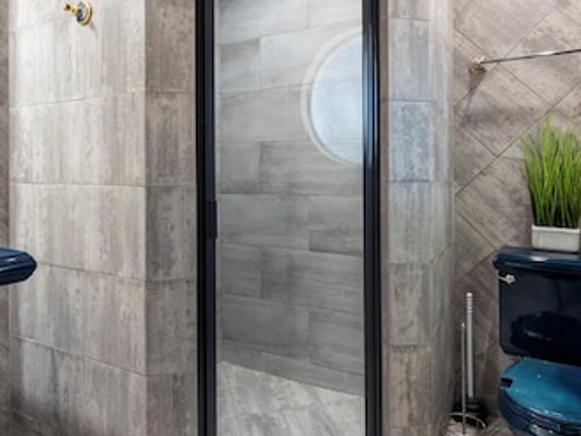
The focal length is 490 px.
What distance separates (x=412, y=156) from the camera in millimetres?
1943

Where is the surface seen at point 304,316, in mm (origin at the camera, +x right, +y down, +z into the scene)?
(63, 476, 2409)

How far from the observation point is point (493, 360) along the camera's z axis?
2503 millimetres

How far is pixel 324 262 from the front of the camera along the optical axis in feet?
7.67

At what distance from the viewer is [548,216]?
7.29 feet

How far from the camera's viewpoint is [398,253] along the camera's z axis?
1.94 metres

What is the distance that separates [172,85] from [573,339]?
183cm

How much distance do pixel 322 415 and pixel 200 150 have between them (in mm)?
1359

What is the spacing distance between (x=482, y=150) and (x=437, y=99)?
1.71 ft

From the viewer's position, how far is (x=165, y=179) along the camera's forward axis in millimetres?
1632

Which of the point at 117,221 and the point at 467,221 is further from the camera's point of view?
the point at 467,221

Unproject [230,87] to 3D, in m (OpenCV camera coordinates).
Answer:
(-0.25, -0.54, 1.97)

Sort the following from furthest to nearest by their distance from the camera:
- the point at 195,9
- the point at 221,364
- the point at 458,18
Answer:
the point at 458,18, the point at 221,364, the point at 195,9

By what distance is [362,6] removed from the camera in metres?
1.91

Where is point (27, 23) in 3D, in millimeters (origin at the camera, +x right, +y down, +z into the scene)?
(-1091, -806, 1919)

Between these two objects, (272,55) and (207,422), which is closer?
(207,422)

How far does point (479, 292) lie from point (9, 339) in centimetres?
219

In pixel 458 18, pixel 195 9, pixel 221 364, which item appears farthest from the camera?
pixel 458 18

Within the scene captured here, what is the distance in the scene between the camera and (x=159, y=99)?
160cm

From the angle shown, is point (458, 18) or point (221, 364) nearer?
point (221, 364)

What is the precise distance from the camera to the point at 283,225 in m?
2.36

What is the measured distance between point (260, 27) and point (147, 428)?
1634mm

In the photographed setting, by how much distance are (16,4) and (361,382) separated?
2.16 m
